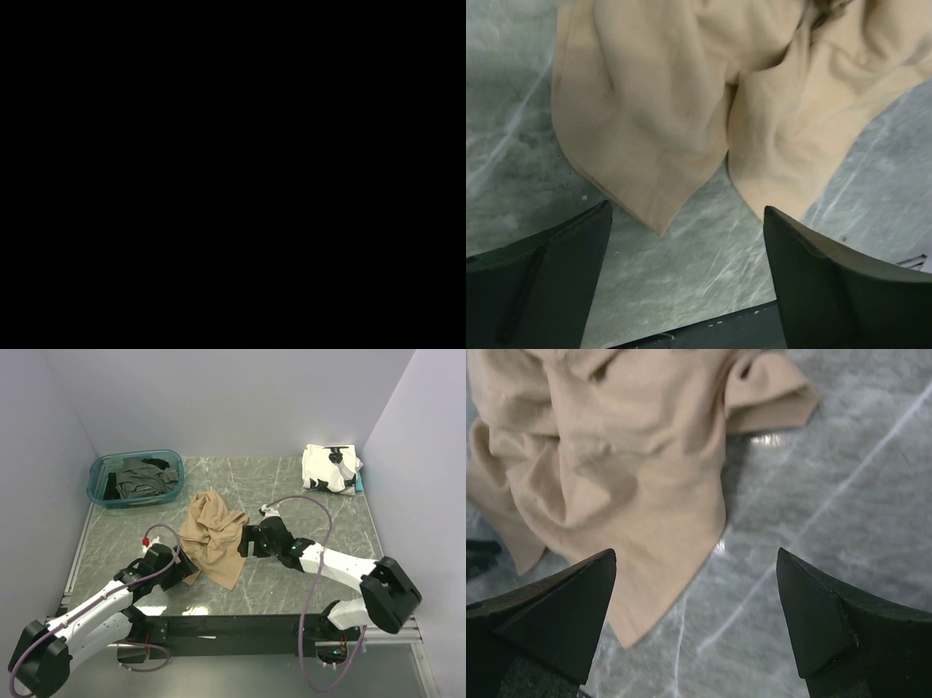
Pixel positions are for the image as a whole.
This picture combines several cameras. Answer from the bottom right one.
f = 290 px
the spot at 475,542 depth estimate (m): 0.29
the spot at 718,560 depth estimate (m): 0.21
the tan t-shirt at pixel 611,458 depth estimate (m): 0.19
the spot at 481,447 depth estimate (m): 0.25
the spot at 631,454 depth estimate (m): 0.19
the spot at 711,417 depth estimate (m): 0.16
